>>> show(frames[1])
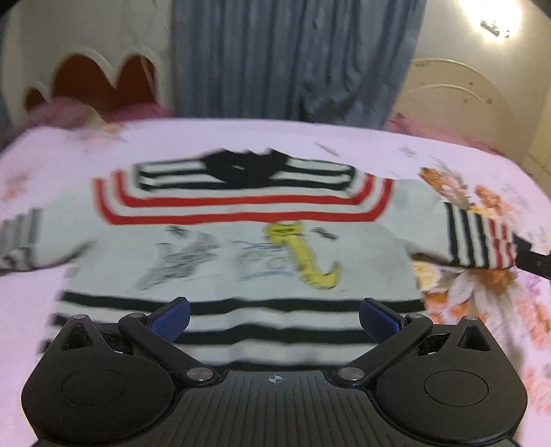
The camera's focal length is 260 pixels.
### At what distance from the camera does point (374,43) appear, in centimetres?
107.8 cm

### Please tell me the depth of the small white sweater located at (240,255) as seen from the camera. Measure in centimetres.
30.2 cm

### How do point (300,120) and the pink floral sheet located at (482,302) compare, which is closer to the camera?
The pink floral sheet located at (482,302)

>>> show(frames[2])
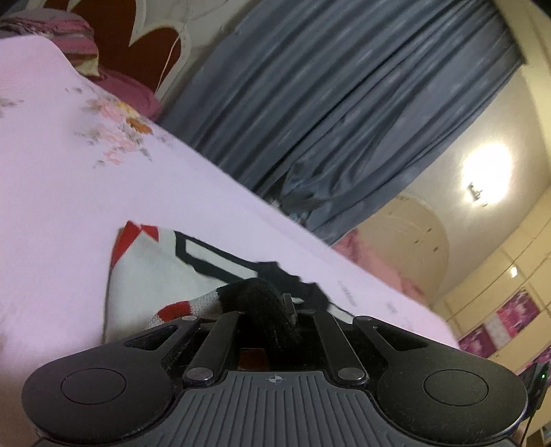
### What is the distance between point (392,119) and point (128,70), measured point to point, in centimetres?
158.3 cm

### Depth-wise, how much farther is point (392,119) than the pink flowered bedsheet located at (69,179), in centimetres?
109.5 cm

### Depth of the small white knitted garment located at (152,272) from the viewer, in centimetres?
22.5 cm

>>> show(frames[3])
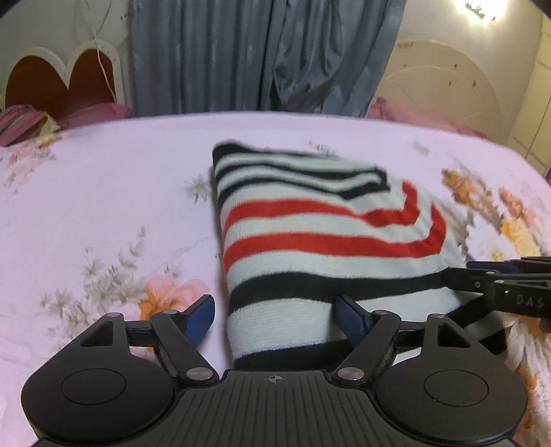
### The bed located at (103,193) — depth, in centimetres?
25.4 cm

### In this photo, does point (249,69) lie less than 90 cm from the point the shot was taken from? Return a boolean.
False

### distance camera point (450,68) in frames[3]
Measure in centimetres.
120.9 cm

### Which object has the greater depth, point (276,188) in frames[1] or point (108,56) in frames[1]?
Point (108,56) in frames[1]

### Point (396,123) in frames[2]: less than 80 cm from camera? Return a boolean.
False

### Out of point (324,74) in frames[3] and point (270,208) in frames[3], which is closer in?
Point (270,208) in frames[3]

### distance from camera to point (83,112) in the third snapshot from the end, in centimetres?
108.7 cm

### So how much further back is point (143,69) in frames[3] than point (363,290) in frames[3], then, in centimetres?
87.5 cm

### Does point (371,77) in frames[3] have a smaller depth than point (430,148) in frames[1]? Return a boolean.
False

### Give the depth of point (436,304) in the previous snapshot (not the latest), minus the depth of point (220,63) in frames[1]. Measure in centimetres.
135.8 cm

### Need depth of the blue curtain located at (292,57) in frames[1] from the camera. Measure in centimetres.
125.0 cm

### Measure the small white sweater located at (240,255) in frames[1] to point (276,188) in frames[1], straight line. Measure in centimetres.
14.5 cm

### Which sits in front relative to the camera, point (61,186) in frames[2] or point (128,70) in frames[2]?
Point (61,186) in frames[2]

